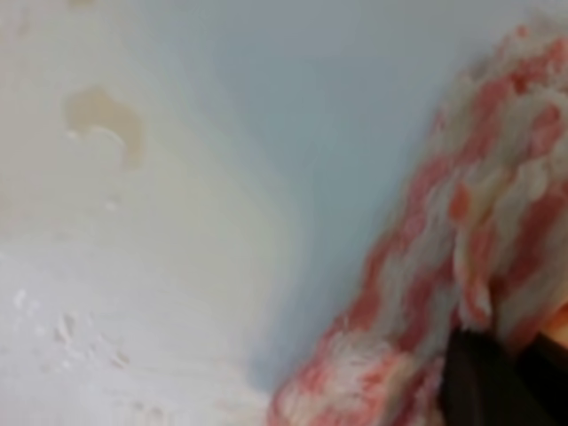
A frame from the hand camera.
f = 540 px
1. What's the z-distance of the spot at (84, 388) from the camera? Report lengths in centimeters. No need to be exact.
about 16 cm
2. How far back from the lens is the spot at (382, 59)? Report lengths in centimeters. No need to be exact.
about 13 cm
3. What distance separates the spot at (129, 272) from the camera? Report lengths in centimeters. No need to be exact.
about 15 cm
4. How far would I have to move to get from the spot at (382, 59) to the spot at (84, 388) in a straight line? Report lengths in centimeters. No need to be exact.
about 12 cm
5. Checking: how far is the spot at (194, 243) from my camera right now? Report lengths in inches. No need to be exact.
about 6 in
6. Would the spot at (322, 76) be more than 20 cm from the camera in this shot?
no
